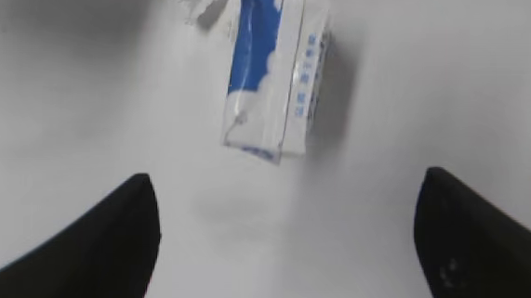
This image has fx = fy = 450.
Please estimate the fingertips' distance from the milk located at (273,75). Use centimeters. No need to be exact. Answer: It's 7cm.
